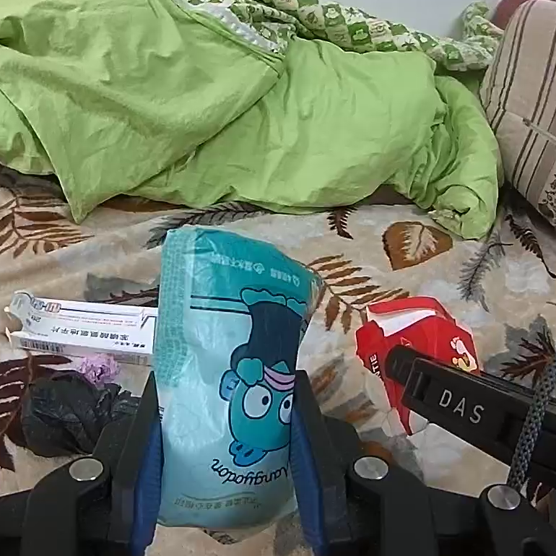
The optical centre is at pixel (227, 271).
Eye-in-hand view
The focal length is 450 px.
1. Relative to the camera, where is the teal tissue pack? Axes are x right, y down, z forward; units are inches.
(0.1, 0.3, 3.9)
